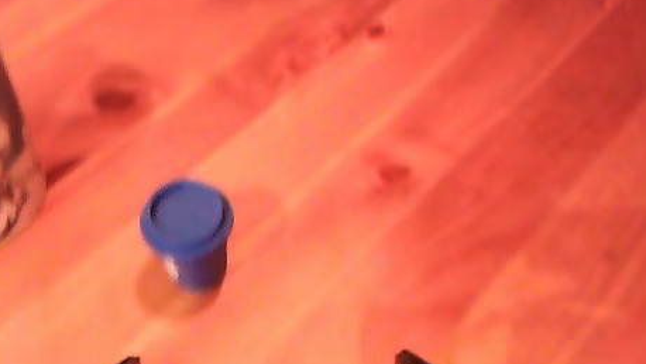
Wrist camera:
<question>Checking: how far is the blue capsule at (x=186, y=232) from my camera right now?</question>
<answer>Seen from the camera, the blue capsule at (x=186, y=232) lies at a depth of 23.8 centimetres.</answer>
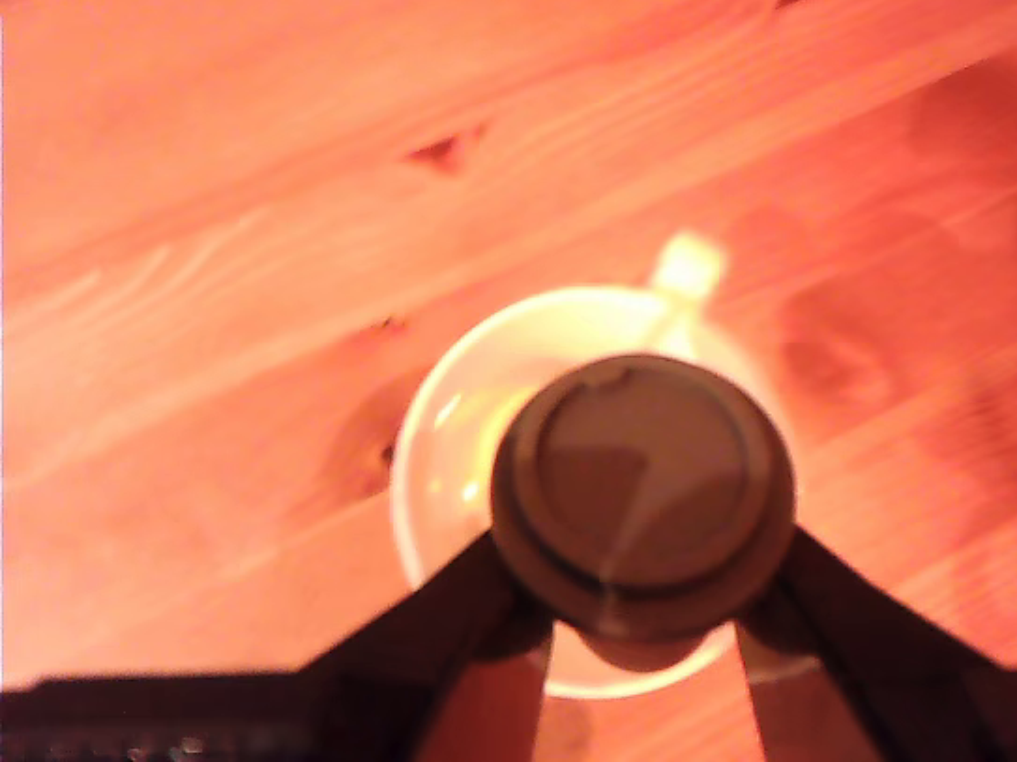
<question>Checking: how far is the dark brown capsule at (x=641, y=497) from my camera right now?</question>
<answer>Seen from the camera, the dark brown capsule at (x=641, y=497) lies at a depth of 9.3 centimetres.</answer>
